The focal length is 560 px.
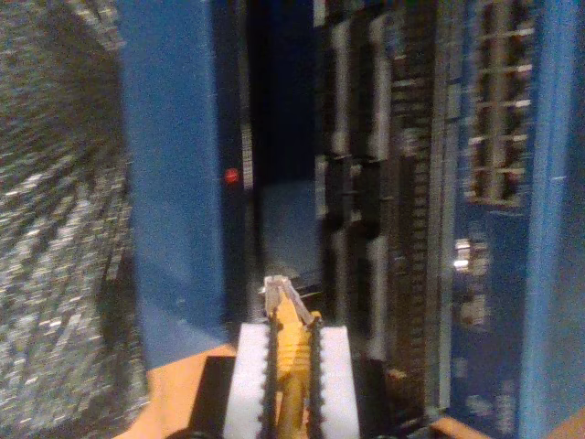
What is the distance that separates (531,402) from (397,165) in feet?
0.404

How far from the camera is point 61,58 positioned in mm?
323

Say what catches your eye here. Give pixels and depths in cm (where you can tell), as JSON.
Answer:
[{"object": "thin yellow network cable", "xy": [291, 367]}, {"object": "blue rack switch", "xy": [175, 183], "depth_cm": 40.0}]

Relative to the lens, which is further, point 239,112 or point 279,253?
point 279,253

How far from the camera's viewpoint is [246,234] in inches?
16.51

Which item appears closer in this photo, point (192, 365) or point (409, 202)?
point (409, 202)

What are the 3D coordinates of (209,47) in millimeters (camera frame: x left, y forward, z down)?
(64, 397, -121)

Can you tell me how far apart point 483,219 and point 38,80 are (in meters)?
0.252

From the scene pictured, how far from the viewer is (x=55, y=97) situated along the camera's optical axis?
325mm

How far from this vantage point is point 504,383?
0.834 ft

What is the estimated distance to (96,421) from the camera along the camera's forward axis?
1.200 feet

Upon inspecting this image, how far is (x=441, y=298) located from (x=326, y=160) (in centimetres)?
9.8

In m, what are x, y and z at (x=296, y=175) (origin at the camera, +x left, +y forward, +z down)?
(0.002, 0.450, -0.034)

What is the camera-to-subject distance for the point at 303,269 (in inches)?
18.66

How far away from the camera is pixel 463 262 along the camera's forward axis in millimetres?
262

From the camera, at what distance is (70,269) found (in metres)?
0.342

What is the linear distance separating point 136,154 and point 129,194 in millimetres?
34

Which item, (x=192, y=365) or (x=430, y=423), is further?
(x=192, y=365)
